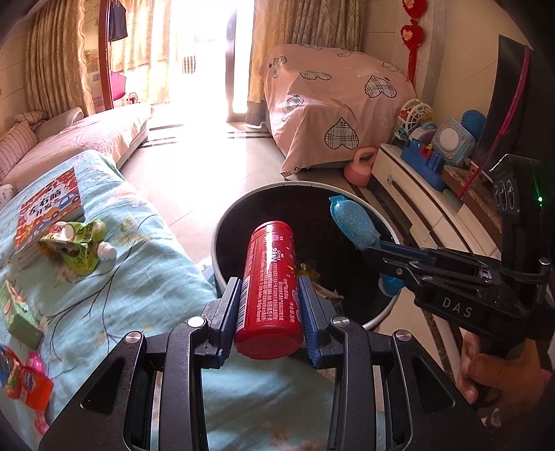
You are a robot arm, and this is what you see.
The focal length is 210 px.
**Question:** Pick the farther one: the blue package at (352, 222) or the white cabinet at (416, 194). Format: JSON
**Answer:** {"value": "white cabinet"}

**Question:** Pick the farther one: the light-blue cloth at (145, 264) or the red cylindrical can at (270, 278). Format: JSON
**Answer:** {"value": "light-blue cloth"}

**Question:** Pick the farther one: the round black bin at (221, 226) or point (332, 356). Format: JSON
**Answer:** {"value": "round black bin at (221, 226)"}

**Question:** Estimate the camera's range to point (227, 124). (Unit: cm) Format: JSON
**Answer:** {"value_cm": 200.1}

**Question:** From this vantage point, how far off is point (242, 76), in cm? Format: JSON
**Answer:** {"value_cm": 169.8}

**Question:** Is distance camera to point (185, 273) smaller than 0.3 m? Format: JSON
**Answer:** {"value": true}

